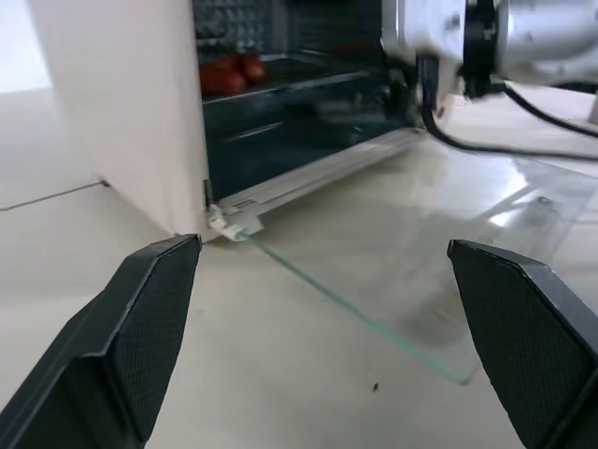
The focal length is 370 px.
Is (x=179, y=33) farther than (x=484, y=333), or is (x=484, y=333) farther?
(x=179, y=33)

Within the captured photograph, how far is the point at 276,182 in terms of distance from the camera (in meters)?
0.237

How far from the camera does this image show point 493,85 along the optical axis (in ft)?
0.798

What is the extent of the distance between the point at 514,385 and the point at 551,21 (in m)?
0.237

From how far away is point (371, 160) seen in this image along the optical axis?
0.287 meters

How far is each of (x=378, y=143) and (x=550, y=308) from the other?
9.79 inches

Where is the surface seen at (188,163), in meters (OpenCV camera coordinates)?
(-0.057, -0.032, 0.190)

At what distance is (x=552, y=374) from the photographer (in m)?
0.063

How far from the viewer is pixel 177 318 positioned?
83 millimetres

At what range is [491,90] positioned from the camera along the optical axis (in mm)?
246

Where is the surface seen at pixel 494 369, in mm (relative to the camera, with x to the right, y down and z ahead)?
(42, 31, 78)

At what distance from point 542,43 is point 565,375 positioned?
0.233 meters

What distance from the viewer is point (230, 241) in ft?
0.802

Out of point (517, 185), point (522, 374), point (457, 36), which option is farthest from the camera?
point (517, 185)

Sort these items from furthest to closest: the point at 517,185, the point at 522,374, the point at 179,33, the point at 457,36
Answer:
the point at 517,185
the point at 457,36
the point at 179,33
the point at 522,374

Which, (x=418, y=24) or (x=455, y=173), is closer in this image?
(x=418, y=24)

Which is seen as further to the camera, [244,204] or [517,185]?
[517,185]

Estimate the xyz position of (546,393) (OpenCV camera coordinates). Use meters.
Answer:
(0.044, 0.030, 0.064)

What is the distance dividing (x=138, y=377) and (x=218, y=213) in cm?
15.3

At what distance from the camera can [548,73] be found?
23.0 cm

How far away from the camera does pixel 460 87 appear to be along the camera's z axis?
0.811 ft

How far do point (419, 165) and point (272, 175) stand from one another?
17.9 cm
